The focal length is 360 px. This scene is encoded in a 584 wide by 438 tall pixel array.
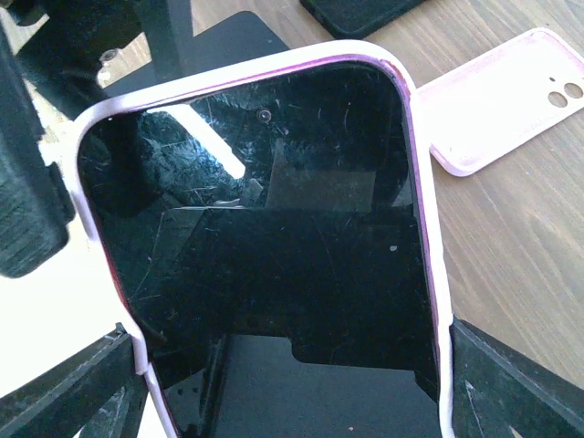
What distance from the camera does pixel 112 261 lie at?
76 mm

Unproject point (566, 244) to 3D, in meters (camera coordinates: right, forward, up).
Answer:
(0.186, 0.241, -0.016)

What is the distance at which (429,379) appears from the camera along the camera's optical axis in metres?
0.083

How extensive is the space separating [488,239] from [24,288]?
1.013 ft

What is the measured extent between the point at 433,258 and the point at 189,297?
52 mm

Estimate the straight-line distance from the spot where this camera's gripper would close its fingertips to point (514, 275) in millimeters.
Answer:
200

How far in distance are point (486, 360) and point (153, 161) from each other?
0.249ft

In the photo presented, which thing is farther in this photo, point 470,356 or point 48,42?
point 48,42

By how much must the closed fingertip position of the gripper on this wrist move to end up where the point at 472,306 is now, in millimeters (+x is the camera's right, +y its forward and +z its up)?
(114, 131, -22)

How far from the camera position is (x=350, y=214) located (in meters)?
0.072

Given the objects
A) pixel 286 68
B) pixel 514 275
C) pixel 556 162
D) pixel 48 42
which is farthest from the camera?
pixel 556 162

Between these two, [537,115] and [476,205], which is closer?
[476,205]

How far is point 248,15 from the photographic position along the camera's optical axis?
300 millimetres

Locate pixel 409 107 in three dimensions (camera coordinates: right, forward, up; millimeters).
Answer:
(22, 68, 22)

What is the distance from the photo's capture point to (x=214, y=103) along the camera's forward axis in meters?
0.069

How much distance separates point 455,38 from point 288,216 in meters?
0.307

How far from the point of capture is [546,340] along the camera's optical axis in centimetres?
22.0

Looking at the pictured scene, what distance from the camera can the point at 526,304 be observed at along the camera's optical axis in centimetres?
22.7

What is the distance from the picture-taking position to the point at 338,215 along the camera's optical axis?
0.237 feet

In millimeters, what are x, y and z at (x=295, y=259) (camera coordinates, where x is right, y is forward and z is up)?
(0, 75, -8)

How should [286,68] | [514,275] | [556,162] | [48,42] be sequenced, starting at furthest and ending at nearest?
[556,162] → [514,275] → [48,42] → [286,68]

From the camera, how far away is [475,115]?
0.272 meters

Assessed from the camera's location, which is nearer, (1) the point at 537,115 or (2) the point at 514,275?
(2) the point at 514,275

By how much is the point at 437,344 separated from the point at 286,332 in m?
0.035

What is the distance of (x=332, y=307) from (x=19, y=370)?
23.1 cm

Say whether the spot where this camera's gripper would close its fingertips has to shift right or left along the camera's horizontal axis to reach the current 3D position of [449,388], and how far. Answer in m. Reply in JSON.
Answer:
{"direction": "right", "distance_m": 0.034}

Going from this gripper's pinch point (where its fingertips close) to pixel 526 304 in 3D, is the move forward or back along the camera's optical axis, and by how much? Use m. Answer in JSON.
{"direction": "forward", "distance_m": 0.132}
